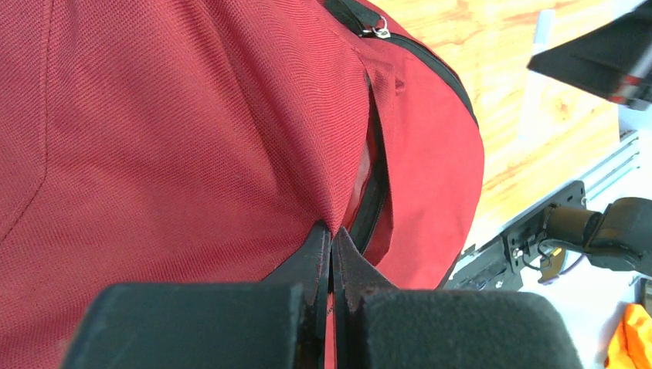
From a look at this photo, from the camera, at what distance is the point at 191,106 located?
0.131 meters

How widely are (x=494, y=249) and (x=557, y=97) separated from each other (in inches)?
9.66

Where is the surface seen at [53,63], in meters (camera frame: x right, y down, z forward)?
(-0.096, -0.043, 0.119)

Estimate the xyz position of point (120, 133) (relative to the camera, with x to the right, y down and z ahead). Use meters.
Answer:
(-0.079, -0.020, 0.130)

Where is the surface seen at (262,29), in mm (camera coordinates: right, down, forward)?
(-24, -59, 127)

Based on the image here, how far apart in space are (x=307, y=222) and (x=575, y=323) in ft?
2.198

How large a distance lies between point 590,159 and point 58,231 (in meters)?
0.690

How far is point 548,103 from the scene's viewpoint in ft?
1.556

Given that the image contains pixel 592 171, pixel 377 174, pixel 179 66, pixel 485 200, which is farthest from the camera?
pixel 592 171

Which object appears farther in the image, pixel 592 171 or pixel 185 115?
pixel 592 171

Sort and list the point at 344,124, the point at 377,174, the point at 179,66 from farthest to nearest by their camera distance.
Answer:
the point at 377,174, the point at 344,124, the point at 179,66

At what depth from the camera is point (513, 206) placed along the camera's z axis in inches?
18.27

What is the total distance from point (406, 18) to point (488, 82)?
0.144 meters

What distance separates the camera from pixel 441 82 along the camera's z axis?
26.9 centimetres

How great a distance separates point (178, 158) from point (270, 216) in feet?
0.150

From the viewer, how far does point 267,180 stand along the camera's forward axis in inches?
5.77

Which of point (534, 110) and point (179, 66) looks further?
point (534, 110)

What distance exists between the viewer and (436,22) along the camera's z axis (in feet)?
1.199

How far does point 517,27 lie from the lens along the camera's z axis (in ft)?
1.398

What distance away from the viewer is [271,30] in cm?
12.9

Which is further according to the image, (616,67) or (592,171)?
(592,171)

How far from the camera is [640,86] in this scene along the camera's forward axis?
23.8 centimetres

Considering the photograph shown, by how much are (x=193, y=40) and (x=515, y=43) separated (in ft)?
1.453
